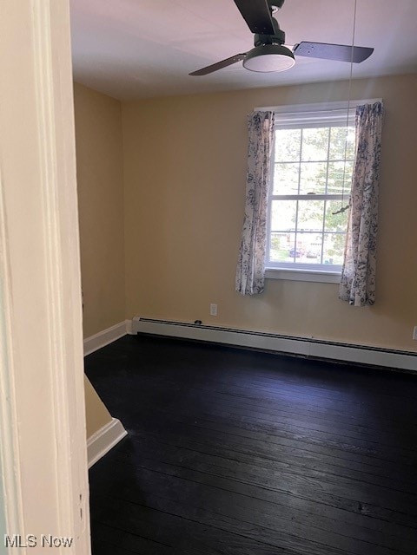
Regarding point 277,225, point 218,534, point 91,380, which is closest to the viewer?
point 218,534

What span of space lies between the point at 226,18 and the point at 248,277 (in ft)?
6.98

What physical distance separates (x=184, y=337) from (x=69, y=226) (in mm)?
3535

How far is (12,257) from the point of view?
1.74ft

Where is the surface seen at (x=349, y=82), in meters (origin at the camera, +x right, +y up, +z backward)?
(1.23, 1.70, -3.26)

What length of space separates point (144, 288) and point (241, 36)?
2.70m

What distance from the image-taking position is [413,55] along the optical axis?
2697 mm

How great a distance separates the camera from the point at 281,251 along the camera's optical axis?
3773 millimetres

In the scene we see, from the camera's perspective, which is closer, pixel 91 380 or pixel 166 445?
pixel 166 445

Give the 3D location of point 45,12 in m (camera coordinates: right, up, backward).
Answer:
(-0.23, 0.37, -0.53)

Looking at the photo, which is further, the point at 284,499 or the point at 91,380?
the point at 91,380

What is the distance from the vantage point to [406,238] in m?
3.30

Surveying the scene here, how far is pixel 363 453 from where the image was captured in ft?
7.34

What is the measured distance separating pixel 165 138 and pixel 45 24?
3.61 meters

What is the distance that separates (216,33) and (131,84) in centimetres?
130

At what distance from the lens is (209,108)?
373 cm

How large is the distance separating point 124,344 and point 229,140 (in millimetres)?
2380

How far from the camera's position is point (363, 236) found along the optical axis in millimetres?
3258

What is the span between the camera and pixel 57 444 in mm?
625

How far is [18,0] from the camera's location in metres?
0.49

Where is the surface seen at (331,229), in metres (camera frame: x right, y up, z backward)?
(1.17, 0.46, -3.56)

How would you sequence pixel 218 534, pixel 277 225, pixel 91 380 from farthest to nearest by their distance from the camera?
pixel 277 225, pixel 91 380, pixel 218 534

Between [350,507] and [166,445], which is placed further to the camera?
[166,445]
